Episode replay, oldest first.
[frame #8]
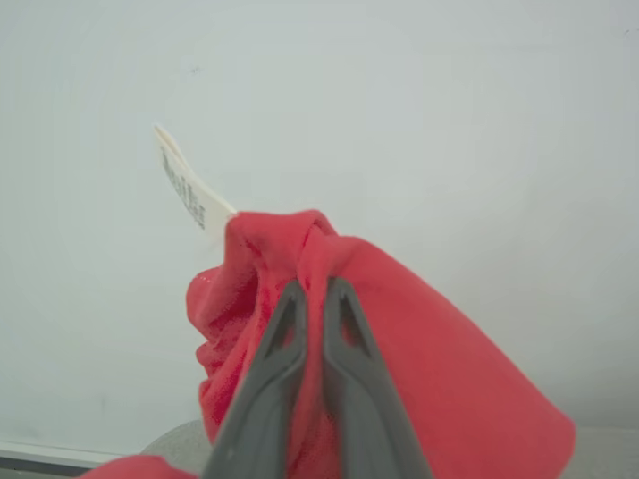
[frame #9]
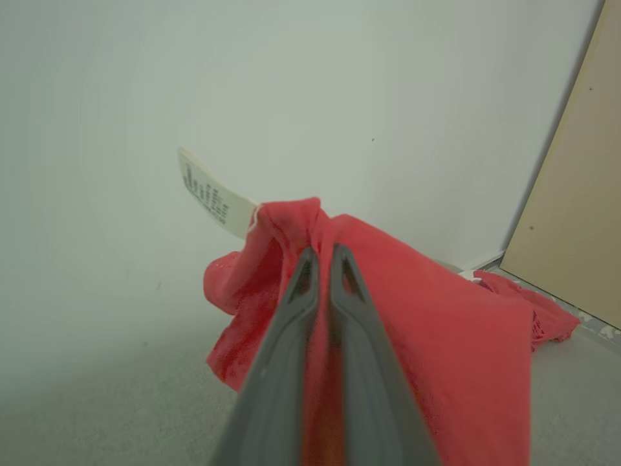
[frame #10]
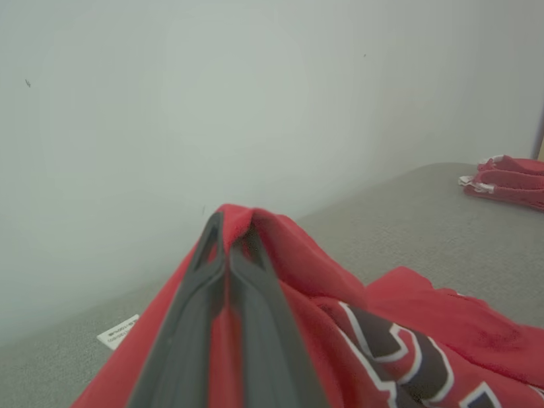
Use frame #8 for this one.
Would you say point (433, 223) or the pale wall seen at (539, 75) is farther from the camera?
My answer is point (433, 223).
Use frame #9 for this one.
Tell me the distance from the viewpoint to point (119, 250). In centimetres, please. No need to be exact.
It's 41 cm away.
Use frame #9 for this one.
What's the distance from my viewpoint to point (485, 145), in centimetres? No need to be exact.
About 87 cm from the camera.
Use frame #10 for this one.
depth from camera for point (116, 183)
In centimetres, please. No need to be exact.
Around 45 cm.
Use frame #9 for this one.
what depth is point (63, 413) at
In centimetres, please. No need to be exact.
The depth is 26 cm.
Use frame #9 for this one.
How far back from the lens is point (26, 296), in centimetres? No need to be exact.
Approximately 36 cm.
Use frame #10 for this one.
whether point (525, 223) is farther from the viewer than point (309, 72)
No.
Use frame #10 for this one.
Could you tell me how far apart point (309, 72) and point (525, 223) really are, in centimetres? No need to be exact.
Straight line: 39 cm.
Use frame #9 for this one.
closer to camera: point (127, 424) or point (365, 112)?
Should be point (127, 424).
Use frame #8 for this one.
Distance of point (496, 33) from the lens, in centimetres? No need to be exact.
33 cm.
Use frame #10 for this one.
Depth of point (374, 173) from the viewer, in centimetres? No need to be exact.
79 cm.
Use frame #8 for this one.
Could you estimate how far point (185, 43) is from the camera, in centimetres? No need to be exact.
Around 37 cm.
